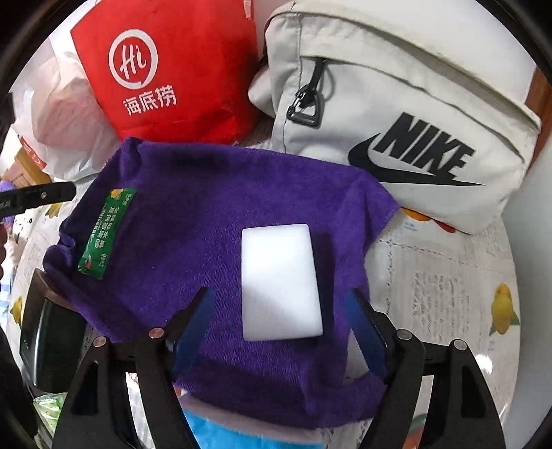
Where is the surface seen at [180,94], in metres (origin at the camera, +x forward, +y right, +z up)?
(0.182, -0.112, 0.158)

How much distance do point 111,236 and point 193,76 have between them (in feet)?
0.65

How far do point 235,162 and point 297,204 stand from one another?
78mm

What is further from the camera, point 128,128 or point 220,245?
point 128,128

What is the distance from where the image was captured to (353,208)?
6.44 inches

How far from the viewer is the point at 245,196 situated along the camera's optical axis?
0.21 metres

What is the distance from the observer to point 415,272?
0.543 ft

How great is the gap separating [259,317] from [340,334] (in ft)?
0.17

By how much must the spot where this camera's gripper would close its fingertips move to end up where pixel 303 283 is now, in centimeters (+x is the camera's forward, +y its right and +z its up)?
(0.4, 1.3, 0.6)

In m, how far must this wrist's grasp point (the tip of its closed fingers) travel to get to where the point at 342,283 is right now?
0.04

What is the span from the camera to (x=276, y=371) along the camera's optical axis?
12.8cm

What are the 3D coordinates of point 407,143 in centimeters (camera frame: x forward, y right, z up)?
(13.9, 10.4, 7.4)

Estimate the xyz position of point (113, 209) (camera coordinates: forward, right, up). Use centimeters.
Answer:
(20.6, -21.1, 3.2)

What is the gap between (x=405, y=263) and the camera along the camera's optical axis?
0.560 ft

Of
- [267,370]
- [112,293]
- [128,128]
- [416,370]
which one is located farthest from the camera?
[128,128]

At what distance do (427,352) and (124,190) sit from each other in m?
0.33

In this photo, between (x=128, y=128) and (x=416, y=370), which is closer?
(x=416, y=370)

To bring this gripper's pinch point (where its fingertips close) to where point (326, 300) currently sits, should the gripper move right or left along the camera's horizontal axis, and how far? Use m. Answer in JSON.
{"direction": "right", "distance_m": 0.031}

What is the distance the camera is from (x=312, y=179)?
0.19m

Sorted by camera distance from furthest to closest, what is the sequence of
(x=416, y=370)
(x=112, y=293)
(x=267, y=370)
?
(x=112, y=293), (x=267, y=370), (x=416, y=370)

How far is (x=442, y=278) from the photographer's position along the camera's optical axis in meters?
0.16

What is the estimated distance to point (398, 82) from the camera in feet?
0.38

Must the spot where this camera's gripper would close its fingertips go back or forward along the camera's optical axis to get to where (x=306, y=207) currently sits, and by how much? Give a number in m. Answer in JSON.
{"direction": "forward", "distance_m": 0.063}

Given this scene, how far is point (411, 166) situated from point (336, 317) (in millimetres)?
137

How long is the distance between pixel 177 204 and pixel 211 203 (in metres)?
0.04

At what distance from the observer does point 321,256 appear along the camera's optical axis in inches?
6.51

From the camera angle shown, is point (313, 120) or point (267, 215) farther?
point (267, 215)
